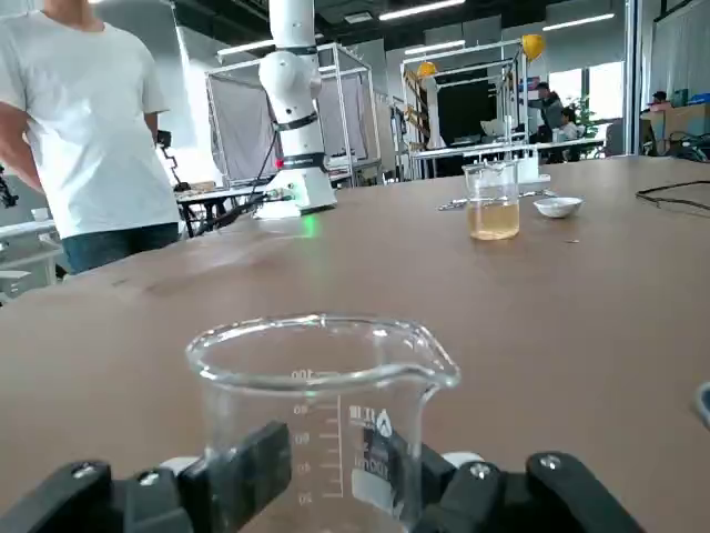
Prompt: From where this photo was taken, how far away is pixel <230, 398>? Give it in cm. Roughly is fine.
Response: Maybe 9 cm.

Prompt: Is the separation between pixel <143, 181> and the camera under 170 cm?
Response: yes

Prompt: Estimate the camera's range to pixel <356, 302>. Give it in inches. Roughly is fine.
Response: 16 in.

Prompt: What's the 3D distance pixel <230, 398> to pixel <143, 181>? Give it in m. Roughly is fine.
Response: Approximately 1.38 m.

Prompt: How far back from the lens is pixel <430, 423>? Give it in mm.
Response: It's about 219 mm away.

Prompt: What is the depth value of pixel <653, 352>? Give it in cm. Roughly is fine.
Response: That's 26 cm.

